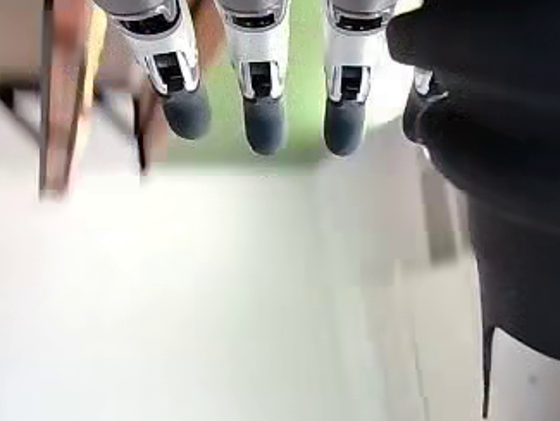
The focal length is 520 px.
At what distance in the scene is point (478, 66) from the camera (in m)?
0.06

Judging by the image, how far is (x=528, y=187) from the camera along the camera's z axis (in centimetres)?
5.9

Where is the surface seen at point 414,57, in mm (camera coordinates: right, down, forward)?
(16, -18, 64)

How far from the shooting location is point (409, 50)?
0.06m

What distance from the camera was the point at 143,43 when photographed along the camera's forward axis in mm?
147

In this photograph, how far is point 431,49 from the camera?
6.0cm

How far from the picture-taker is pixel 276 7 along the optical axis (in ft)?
0.47

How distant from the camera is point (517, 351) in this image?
7.3cm

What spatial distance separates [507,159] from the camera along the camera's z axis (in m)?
0.06

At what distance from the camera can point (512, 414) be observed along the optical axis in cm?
7.8
